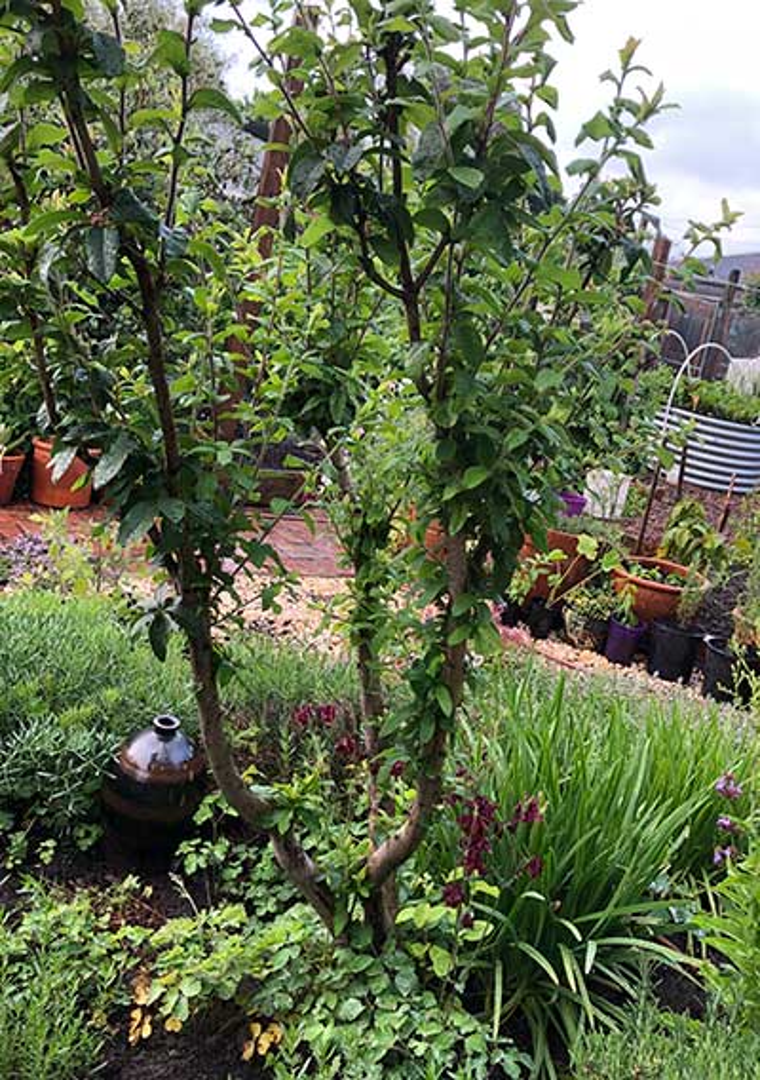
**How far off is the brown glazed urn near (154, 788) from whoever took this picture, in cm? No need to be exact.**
405 cm

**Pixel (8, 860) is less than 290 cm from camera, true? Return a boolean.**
false

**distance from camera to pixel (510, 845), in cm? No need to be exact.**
381 cm

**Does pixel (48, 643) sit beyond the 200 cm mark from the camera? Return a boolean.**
true

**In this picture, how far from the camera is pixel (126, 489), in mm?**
3249 mm

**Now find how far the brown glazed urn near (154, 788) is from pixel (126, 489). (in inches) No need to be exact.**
45 in

